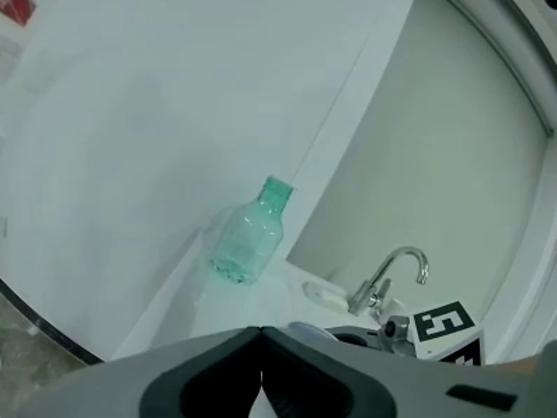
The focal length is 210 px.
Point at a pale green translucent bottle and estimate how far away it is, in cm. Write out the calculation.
Pixel: (250, 239)
Edge pixels: (231, 216), (278, 244)
Apparent size = √((278 − 231)² + (244 − 216)²) = 55 px
Actual size ≈ 11.9 cm
Depth = focal length × actual size ÷ apparent size = 210 × 11.9 ÷ 55 = 45.4 cm
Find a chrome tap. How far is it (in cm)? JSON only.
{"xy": [365, 296], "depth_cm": 56.8}
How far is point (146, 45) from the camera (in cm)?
49.0
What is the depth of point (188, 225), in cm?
58.5
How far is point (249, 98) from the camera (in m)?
0.53
